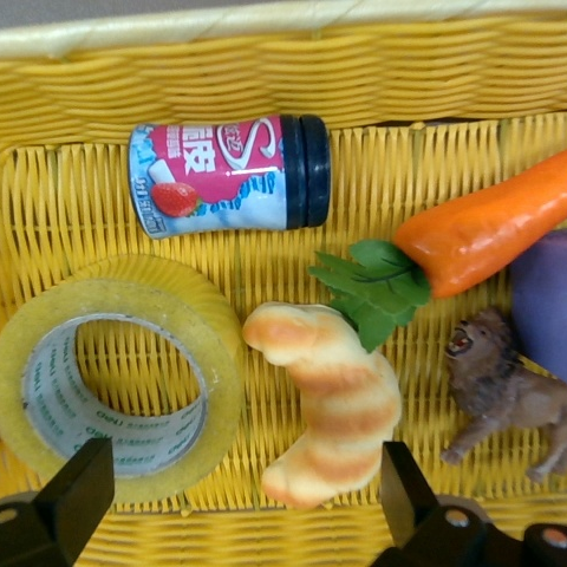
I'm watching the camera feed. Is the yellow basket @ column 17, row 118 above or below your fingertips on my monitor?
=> Above.
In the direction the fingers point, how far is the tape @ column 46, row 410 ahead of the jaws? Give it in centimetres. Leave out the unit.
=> 4.9
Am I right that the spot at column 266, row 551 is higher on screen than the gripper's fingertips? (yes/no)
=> No.
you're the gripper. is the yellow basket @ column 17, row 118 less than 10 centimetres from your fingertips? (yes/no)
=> No.
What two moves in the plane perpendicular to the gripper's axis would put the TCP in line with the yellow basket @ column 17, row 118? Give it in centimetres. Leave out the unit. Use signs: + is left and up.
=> [10.0, 12.6]
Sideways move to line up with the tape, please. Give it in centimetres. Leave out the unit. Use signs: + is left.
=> 9.9
